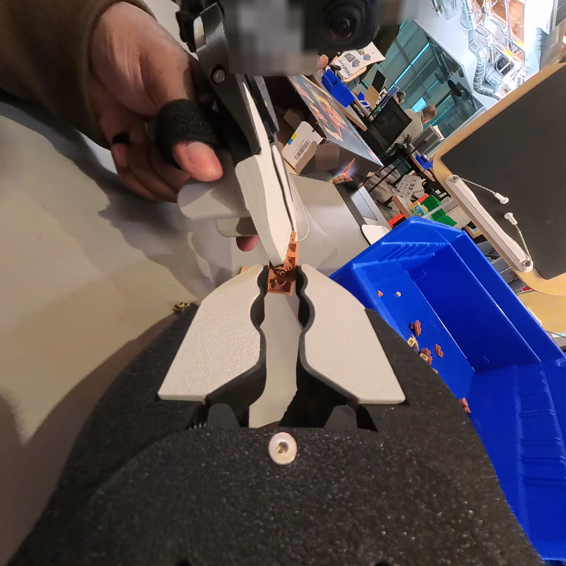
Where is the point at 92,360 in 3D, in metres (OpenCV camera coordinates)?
(-0.102, 0.041, 0.126)

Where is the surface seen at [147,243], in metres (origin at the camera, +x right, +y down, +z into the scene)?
(-0.103, -0.030, 0.181)

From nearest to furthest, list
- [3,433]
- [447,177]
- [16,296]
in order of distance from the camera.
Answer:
[3,433]
[16,296]
[447,177]

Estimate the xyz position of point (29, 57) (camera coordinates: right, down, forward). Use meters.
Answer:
(-0.146, -0.130, 0.136)

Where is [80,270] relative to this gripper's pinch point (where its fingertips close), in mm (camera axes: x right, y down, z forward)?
(-123, 1, 0)

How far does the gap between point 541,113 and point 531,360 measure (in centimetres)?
40.8

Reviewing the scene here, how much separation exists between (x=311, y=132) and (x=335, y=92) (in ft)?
7.402

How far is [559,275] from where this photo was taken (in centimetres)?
39.1

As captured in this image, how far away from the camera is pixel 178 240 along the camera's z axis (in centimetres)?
19.9

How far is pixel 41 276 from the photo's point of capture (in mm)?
132

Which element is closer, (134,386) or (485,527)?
(485,527)

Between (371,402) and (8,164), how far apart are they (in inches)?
9.49

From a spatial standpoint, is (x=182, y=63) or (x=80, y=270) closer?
(x=182, y=63)

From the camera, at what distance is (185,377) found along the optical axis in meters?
0.068

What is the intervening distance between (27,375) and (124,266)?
75 mm

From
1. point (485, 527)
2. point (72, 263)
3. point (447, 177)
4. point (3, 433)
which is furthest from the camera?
point (447, 177)

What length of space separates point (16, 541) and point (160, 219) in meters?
0.186

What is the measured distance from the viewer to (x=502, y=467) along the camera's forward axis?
0.194m

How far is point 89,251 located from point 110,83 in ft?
0.321

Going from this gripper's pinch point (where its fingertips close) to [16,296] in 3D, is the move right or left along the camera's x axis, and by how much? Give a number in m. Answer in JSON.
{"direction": "left", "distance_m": 0.136}

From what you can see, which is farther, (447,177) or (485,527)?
(447,177)

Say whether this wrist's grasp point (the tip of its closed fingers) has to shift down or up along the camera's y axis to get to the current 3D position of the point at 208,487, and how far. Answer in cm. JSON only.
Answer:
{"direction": "down", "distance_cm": 4.7}

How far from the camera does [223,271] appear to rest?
0.212 metres

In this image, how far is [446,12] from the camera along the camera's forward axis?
4.654m

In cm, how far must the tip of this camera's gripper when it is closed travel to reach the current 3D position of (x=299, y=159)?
33.3

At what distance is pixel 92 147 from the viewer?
0.195 metres

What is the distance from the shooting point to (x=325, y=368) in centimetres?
7.1
